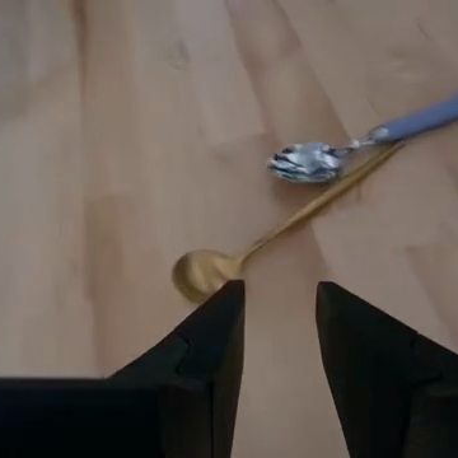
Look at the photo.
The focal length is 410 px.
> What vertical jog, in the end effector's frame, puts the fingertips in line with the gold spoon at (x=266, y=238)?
34 mm down
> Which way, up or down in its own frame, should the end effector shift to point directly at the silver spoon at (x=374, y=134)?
up
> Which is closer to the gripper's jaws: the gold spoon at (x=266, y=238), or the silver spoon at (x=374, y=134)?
the gold spoon
